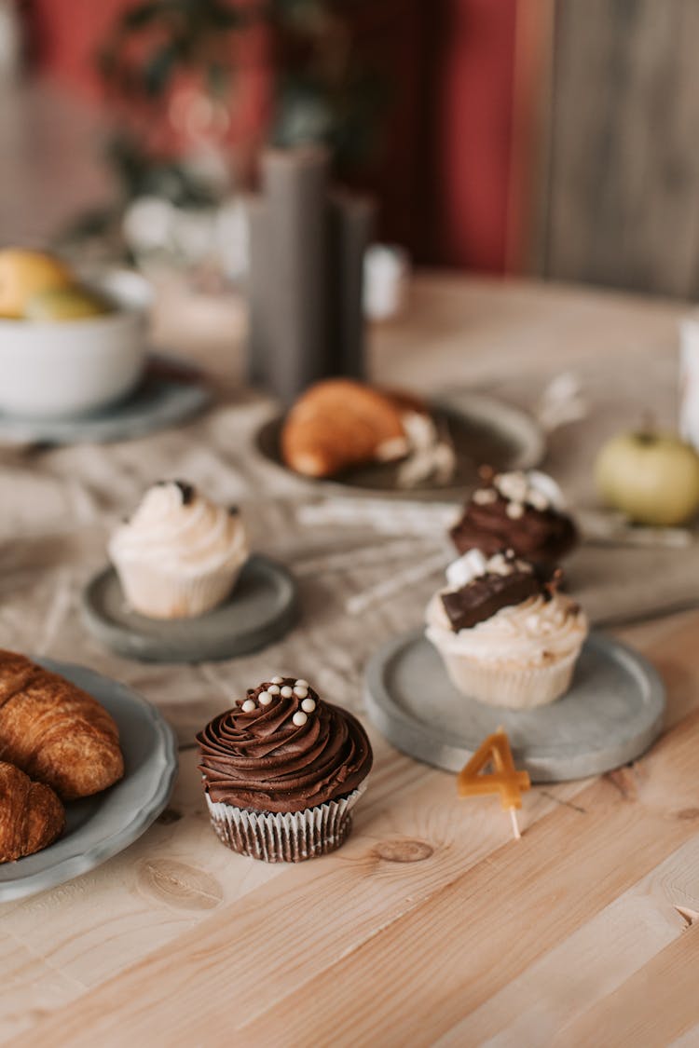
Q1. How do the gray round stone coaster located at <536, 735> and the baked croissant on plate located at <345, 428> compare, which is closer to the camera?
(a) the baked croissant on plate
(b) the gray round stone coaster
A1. (b) the gray round stone coaster

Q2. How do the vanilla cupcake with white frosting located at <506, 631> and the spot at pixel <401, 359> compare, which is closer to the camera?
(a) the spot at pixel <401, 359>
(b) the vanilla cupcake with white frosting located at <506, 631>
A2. (b) the vanilla cupcake with white frosting located at <506, 631>

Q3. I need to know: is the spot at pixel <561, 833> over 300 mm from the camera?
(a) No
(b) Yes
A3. (b) Yes

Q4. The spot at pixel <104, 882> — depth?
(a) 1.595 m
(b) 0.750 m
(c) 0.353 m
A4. (b) 0.750 m

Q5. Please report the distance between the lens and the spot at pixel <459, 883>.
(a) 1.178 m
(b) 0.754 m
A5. (b) 0.754 m

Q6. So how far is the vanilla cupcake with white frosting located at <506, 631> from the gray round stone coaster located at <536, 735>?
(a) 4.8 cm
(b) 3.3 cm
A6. (a) 4.8 cm

